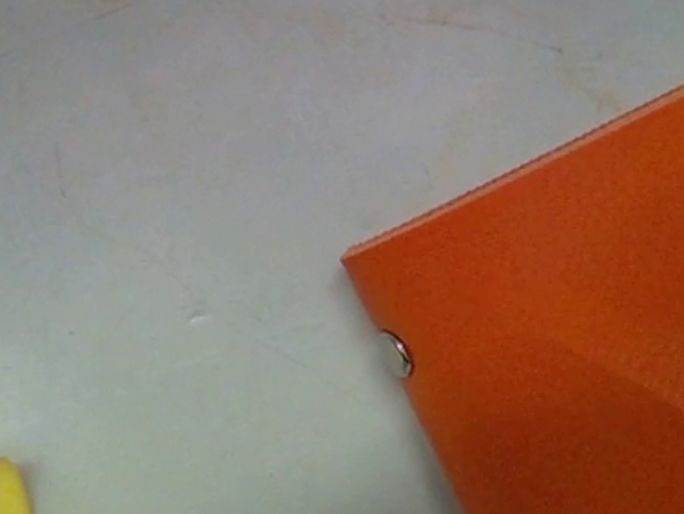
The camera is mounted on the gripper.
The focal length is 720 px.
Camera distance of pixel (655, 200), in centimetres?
8.5cm
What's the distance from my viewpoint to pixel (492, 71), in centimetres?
9.7cm
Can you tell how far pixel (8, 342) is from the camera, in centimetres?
9.6cm
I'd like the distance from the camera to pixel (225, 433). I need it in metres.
0.099m
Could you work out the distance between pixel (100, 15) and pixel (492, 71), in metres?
0.053m
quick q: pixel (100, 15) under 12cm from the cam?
Yes
